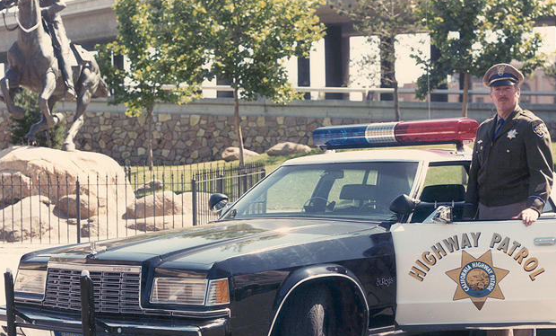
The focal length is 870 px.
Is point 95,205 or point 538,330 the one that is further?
point 95,205

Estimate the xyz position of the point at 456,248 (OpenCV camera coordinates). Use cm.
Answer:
(119, 54, 579)

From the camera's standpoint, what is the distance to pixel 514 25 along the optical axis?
1069 inches

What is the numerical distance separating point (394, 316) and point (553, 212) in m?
1.90

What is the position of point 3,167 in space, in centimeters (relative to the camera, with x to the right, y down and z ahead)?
(-583, -1, 1845)

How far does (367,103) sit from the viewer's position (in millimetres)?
37006

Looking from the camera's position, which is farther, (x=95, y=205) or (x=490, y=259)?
(x=95, y=205)

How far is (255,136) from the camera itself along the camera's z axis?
39583 millimetres

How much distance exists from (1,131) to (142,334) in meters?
44.1

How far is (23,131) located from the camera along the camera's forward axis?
35.6 m

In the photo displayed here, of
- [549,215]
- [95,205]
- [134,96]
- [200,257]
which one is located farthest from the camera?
[134,96]

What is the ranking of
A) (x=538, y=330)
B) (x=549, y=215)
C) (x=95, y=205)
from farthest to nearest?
(x=95, y=205) → (x=538, y=330) → (x=549, y=215)

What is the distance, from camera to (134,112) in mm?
36741

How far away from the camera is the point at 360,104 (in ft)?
122

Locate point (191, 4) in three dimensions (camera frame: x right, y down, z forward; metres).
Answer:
(-2.86, -5.41, 28.78)

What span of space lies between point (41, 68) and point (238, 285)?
1521 cm

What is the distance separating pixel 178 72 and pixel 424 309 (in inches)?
955

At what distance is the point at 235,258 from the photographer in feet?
16.5

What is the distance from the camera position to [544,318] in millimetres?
5795

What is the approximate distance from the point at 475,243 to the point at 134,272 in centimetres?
227

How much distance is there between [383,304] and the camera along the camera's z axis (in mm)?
5778

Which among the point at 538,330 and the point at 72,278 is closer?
the point at 72,278

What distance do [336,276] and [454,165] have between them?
6.12ft
